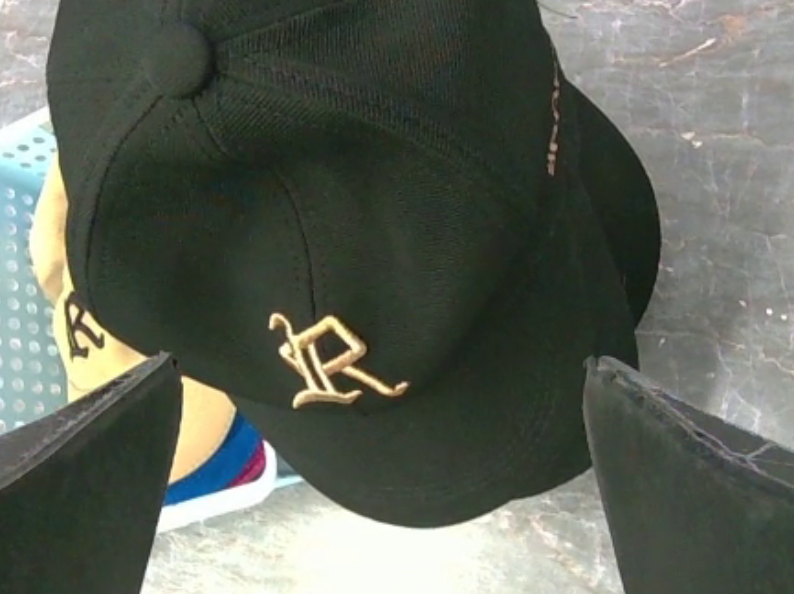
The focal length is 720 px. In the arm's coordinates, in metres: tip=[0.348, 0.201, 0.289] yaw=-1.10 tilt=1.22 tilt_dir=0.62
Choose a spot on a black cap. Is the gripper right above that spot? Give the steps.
Black cap: at (349, 197)
Going straight down, the gripper lands at: (516, 446)
Gap right in the image ~ -0.018 m
Gap up in the image ~ 0.056 m
Image right, in the arm's axes = (cos(yaw), sin(yaw)) = (cos(-1.10), sin(-1.10)) = (0.454, -0.891)
Image up, in the arm's axes = (-sin(yaw), cos(yaw)) = (0.891, 0.454)
Move = gap right * image right + gap up * image up = -0.018 * (0.454, -0.891) + 0.056 * (0.891, 0.454) = (0.042, 0.041) m
New position = tip + move = (0.348, 0.201) + (0.042, 0.041) = (0.390, 0.242) m
Distance to move = sqrt(0.042**2 + 0.041**2) = 0.059 m
Lined up (within 0.02 m)? 0.059 >= 0.02, so no
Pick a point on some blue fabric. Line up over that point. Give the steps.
Blue fabric: at (228, 462)
Going straight down, the gripper lands at: (516, 446)
Gap right in the image ~ -0.188 m
Gap up in the image ~ 0.005 m, after correcting for the viewing angle (in raw pixels, the point is below the landing spot)
Image right, in the arm's axes = (cos(yaw), sin(yaw)) = (cos(-1.10), sin(-1.10)) = (0.454, -0.891)
Image up, in the arm's axes = (-sin(yaw), cos(yaw)) = (0.891, 0.454)
Move = gap right * image right + gap up * image up = -0.188 * (0.454, -0.891) + 0.005 * (0.891, 0.454) = (-0.081, 0.170) m
New position = tip + move = (0.348, 0.201) + (-0.081, 0.170) = (0.267, 0.371) m
Distance to move = sqrt((-0.081)**2 + 0.170**2) = 0.188 m
Lined up already (within 0.02 m)? 0.188 >= 0.02, so no
